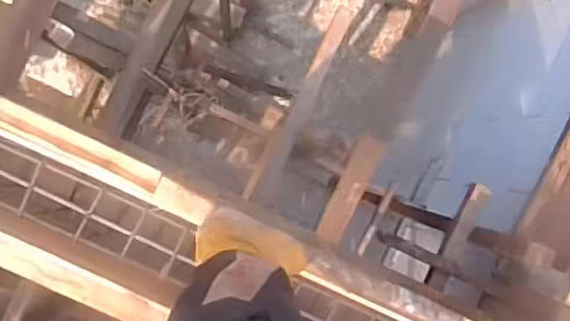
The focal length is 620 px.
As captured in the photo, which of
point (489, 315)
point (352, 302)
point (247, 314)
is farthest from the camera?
point (489, 315)

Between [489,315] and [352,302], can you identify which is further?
[489,315]

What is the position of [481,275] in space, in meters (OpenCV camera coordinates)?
(0.582, 0.344, 1.816)

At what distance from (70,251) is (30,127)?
0.939 feet

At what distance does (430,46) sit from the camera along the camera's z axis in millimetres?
2792

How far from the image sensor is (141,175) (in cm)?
134.5

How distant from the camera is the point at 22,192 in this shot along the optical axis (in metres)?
1.397

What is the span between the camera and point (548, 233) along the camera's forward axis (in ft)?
5.152

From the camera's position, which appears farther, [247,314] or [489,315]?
[489,315]

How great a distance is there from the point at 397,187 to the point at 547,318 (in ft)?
4.306

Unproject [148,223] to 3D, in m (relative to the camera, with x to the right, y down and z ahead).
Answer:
(-0.392, 0.184, 1.749)

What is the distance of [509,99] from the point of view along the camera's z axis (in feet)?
7.801

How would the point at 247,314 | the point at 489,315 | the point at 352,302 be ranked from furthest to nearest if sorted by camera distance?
1. the point at 489,315
2. the point at 352,302
3. the point at 247,314

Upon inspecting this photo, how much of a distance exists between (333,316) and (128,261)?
0.486 m

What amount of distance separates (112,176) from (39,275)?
0.860 feet

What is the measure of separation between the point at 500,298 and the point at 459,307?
15.2 cm

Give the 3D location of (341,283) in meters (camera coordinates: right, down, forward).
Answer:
(0.128, 0.283, 1.387)

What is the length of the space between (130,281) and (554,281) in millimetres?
982

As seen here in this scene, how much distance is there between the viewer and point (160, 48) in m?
2.776

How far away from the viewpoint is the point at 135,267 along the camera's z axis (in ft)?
4.509

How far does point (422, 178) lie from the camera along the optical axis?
9.110 ft

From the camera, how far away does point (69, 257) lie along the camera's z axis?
1.361 metres

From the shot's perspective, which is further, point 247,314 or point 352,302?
point 352,302
